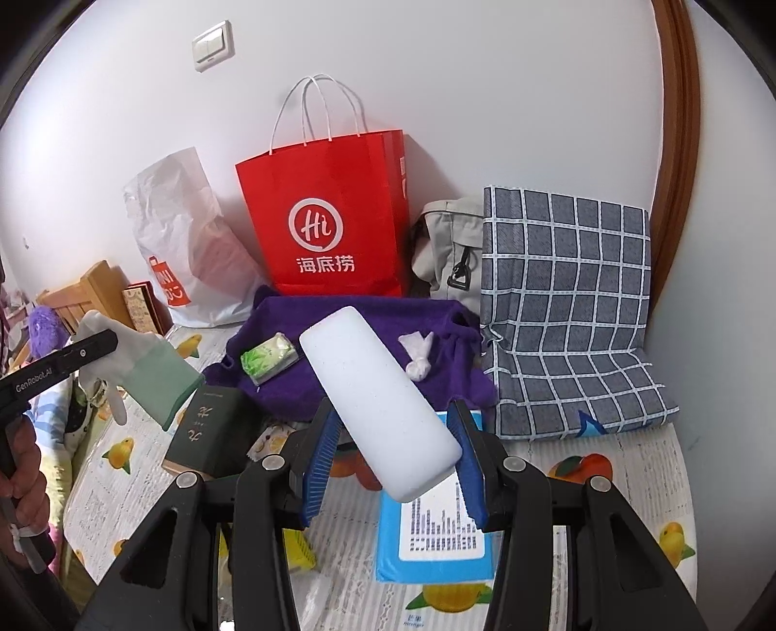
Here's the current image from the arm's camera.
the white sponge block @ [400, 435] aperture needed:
2.8 centimeters
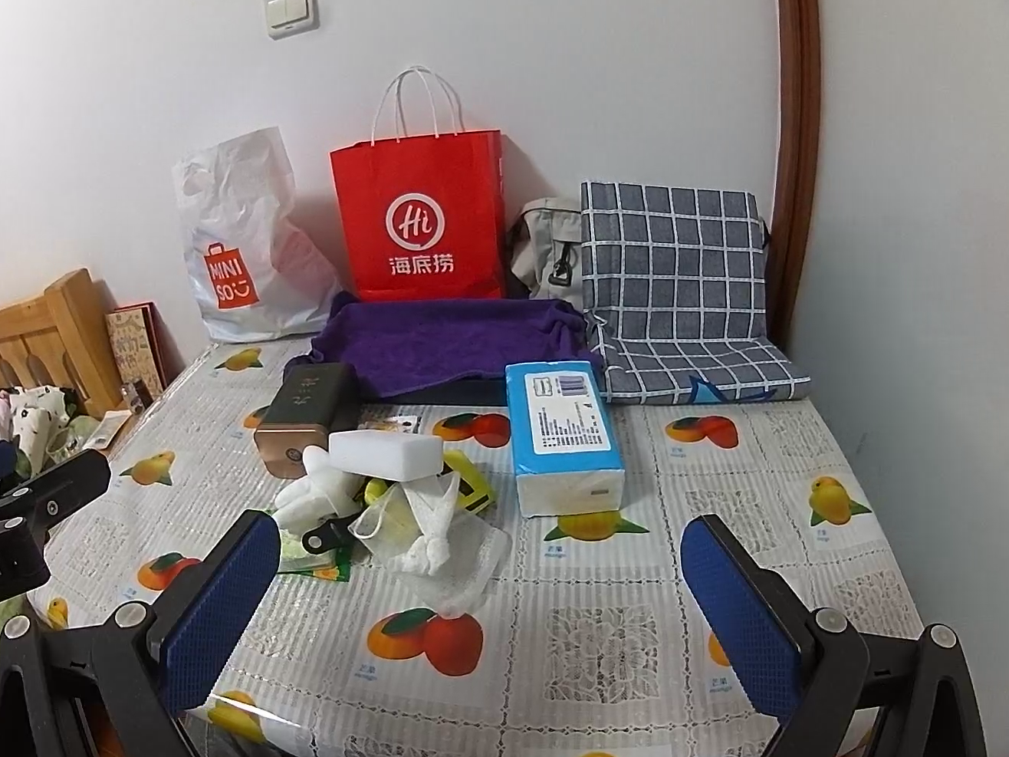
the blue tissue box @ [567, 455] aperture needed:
8.6 centimeters
